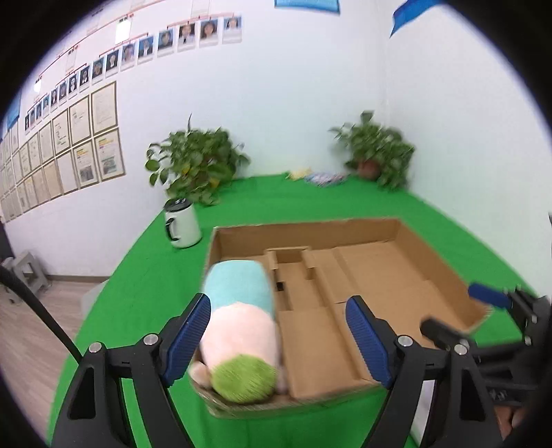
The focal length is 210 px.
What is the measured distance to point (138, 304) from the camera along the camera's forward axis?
14.45 inches

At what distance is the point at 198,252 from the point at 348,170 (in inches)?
41.40

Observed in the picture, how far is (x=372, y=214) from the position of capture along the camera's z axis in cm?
71.5

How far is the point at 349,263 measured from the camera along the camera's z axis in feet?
1.496

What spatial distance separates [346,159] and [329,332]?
3.872 feet

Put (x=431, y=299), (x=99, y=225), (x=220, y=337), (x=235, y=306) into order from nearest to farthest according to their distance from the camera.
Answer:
(x=220, y=337) → (x=235, y=306) → (x=431, y=299) → (x=99, y=225)

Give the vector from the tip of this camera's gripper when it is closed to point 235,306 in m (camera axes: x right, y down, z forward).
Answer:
(-0.046, 0.044, 0.100)

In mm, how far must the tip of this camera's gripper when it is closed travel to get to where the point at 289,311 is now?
180

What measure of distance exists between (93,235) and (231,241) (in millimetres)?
1525

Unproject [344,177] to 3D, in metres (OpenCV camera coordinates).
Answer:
(0.359, -0.312, 1.058)

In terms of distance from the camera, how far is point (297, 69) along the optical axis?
90.2cm

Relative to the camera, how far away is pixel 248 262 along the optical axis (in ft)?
0.972

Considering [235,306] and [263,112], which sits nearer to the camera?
[235,306]

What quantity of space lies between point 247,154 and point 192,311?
3.786 feet

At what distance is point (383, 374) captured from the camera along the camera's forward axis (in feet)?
0.205

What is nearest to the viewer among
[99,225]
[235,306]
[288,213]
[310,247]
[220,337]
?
[220,337]

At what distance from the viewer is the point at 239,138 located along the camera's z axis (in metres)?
1.076

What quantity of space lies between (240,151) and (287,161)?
0.272 meters

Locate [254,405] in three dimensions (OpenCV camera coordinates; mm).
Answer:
(-20, 163, 158)

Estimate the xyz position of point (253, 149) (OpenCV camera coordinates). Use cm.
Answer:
(-12.4, -49.0, 111.6)

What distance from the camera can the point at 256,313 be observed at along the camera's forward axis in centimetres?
22.6

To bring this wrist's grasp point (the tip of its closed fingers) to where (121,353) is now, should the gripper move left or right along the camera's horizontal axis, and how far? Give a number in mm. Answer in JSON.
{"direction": "left", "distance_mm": 64}

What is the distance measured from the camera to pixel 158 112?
91.7 cm

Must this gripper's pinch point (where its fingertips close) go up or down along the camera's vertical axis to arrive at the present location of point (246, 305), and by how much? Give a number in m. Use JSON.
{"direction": "down", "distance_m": 0.043}

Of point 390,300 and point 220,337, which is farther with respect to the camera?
point 390,300

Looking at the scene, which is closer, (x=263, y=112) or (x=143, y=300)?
(x=143, y=300)

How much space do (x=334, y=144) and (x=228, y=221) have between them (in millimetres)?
840
